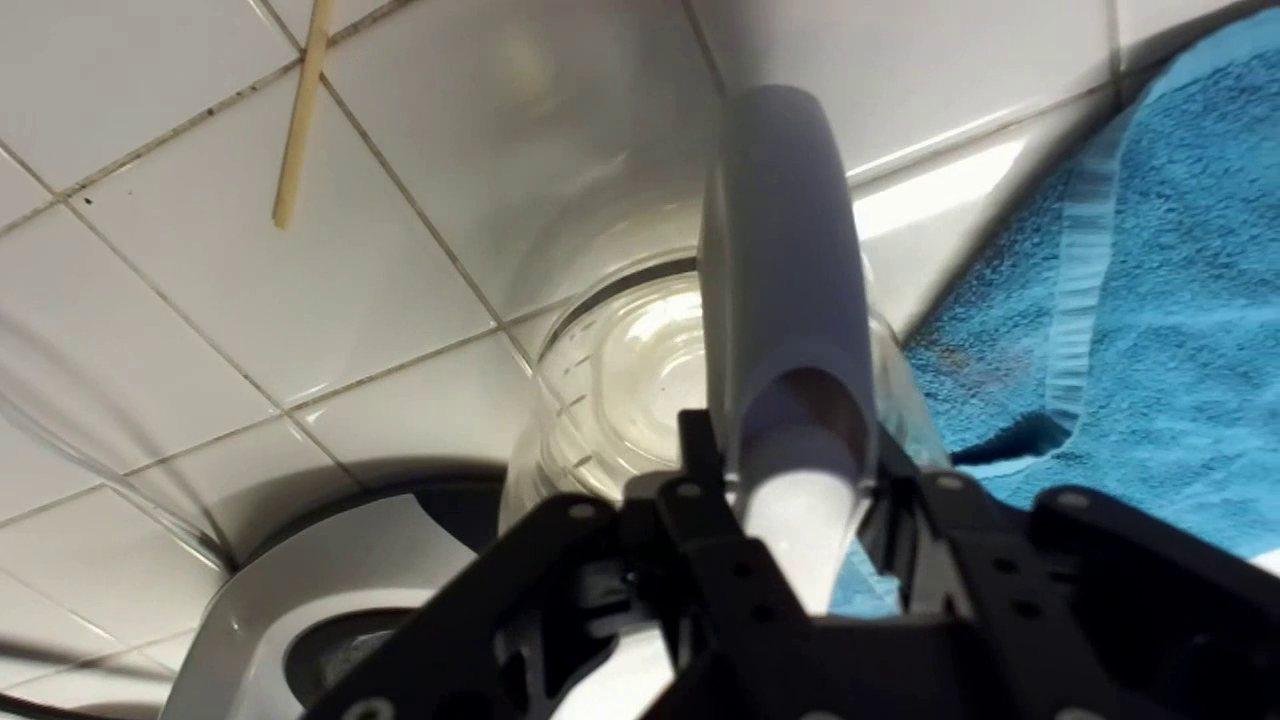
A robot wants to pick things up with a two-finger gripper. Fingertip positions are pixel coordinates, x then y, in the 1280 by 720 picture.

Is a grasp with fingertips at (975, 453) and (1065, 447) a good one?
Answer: No

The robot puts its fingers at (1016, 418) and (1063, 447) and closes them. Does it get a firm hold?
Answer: Yes

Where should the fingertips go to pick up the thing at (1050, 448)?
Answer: [[995, 421], [1066, 456]]

